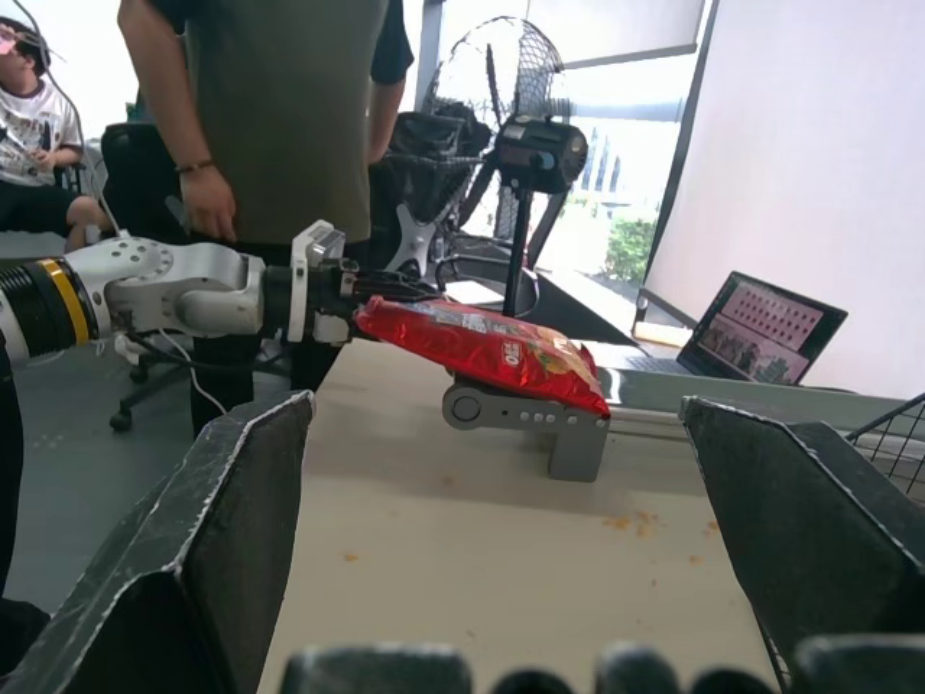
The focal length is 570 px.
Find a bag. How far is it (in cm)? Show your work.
Location: (512, 354)
Edges: (359, 310), (595, 379)
Span in pixels = sqrt((595 - 359)^2 + (379 - 310)^2) = 246 px
Real span: about 19.2 cm
Depth = focal length * real span / span in pixels = 570 * 19.2 / 246 = 44.5 cm
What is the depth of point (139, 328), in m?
0.397
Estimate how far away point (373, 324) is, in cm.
41.7
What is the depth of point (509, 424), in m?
0.439
